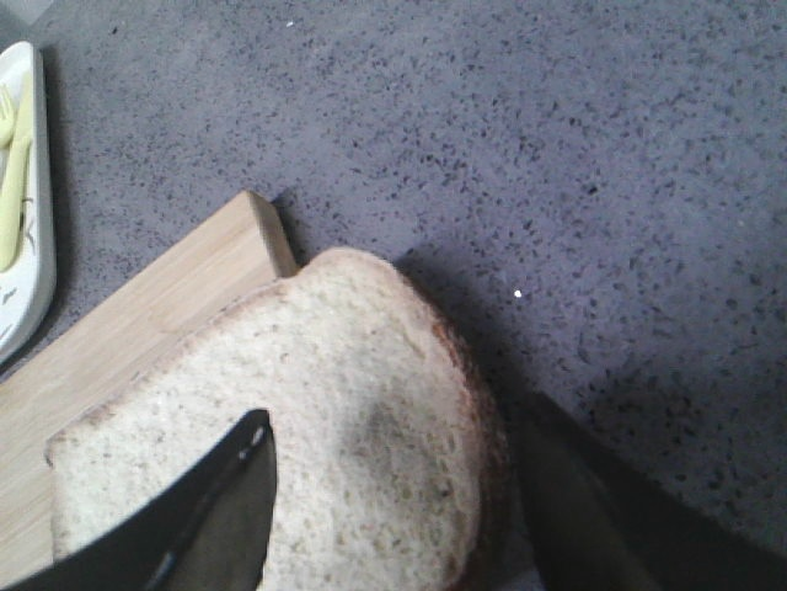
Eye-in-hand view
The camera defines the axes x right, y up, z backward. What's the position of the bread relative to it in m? [-0.001, -0.034, -0.144]
